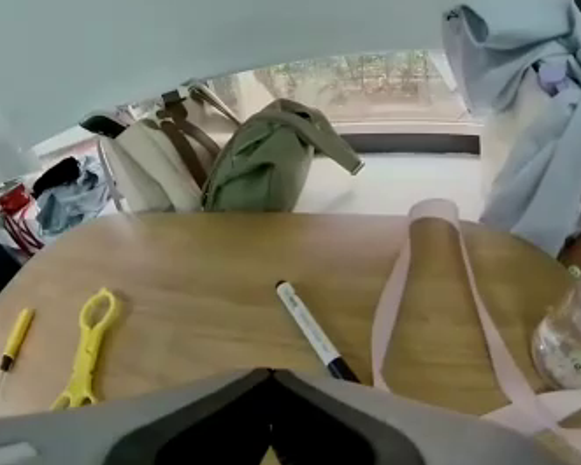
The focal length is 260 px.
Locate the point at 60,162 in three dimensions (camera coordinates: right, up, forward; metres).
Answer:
(-0.705, 0.223, 0.636)

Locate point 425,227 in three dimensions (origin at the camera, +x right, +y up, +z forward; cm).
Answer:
(17.7, 0.7, 32.8)

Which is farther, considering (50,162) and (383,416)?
(50,162)

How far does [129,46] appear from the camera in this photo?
0.50m

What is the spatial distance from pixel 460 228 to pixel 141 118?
1.710ft

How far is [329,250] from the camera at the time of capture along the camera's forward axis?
1.087 ft

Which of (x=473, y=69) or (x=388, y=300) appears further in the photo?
(x=473, y=69)

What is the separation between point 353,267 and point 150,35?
66.4cm

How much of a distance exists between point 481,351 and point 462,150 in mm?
535

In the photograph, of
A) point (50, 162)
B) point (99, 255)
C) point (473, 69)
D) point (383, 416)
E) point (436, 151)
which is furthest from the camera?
point (50, 162)

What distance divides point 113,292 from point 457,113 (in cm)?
86.7

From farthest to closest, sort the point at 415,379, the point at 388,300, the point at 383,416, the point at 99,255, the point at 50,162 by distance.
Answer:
the point at 50,162, the point at 99,255, the point at 388,300, the point at 415,379, the point at 383,416

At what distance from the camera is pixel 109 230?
18.68 inches

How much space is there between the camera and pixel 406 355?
8.55 inches

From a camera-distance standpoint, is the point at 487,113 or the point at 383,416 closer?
the point at 383,416

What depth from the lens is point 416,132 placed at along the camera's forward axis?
0.59 metres

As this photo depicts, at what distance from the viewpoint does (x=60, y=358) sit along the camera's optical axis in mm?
261

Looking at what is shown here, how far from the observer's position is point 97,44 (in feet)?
1.63

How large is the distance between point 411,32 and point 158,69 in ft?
1.86

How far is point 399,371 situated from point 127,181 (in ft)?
1.79

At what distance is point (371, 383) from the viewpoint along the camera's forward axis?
0.20m

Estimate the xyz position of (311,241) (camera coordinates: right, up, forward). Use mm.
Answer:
(28, -12, 349)

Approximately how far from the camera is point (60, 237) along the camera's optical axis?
1.642 ft
